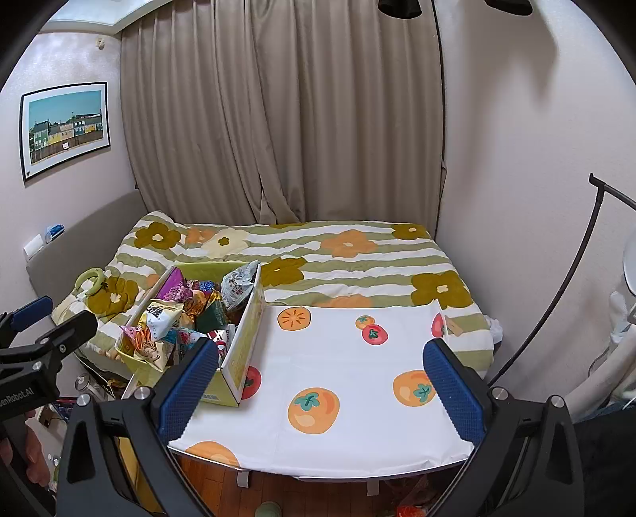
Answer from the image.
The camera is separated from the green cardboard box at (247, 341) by 440 mm.
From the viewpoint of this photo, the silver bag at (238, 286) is 487 mm away.
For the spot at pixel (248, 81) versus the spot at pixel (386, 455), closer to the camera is the spot at pixel (386, 455).
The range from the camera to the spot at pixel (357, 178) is 1467 mm.
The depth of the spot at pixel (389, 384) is 420 mm.
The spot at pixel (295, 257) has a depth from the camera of 1182 mm.
